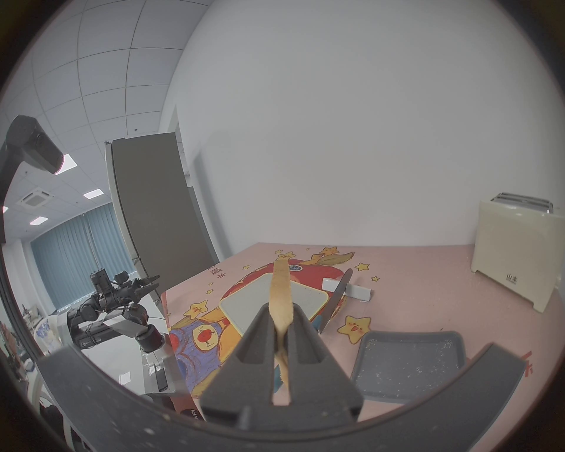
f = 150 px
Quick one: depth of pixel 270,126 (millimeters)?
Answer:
590
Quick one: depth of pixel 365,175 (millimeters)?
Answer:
425
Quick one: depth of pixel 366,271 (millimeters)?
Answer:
362
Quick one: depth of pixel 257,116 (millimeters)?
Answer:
612
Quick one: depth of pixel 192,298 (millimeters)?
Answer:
455
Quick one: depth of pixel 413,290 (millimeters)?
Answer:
238
